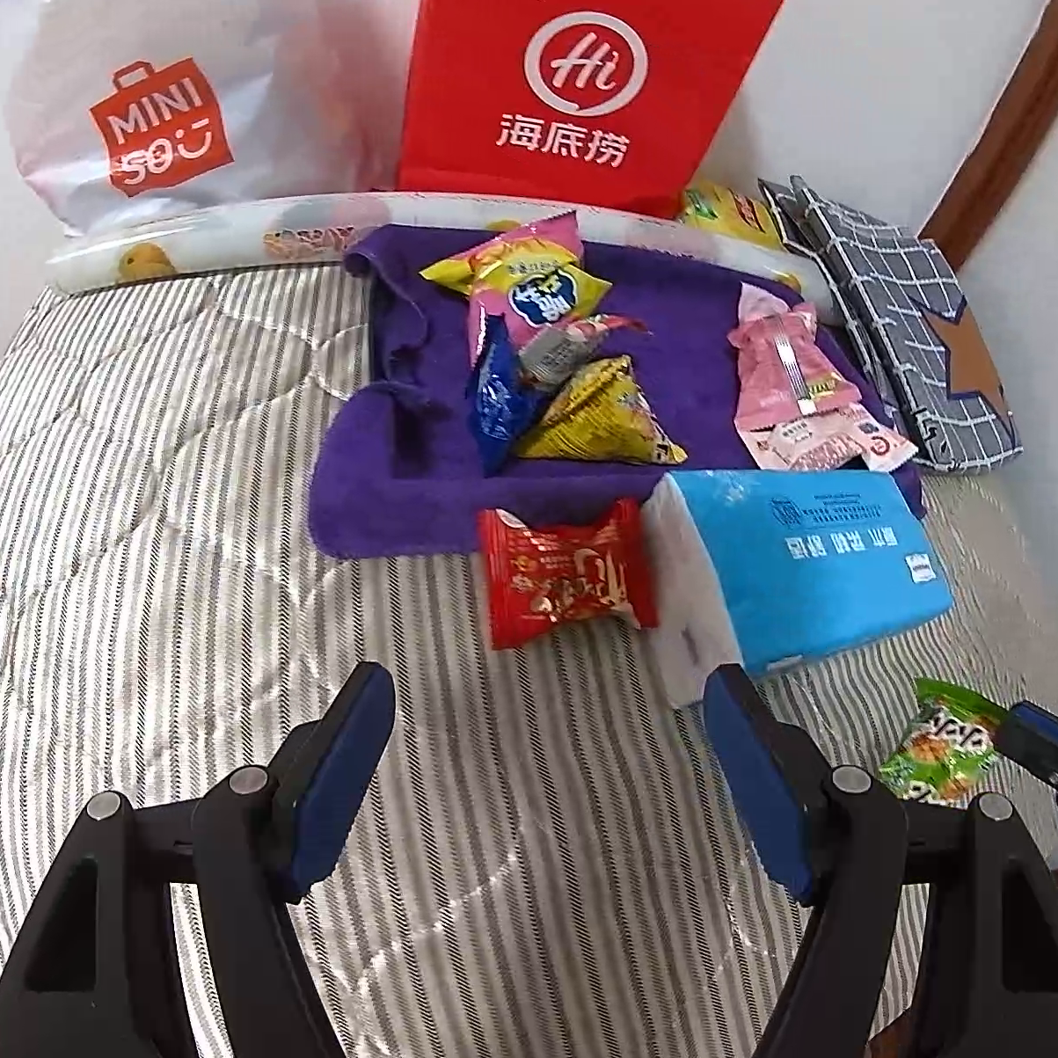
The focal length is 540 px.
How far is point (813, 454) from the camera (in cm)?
28.8
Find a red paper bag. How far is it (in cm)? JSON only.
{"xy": [577, 71], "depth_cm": 26.7}
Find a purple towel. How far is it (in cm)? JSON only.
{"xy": [401, 467], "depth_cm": 21.0}
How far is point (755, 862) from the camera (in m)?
0.189
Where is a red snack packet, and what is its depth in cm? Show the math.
Location: (564, 577)
Edge pixels: (487, 581), (650, 562)
Apparent size = √((650 − 487)² + (581 − 562)²) = 164 px
Real size ≈ 6.8 cm
Depth = focal length × real size ÷ apparent size = 540 × 6.8 ÷ 164 = 22.4 cm
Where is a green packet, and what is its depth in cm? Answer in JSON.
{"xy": [942, 753], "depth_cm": 17.8}
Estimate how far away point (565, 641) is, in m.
0.223
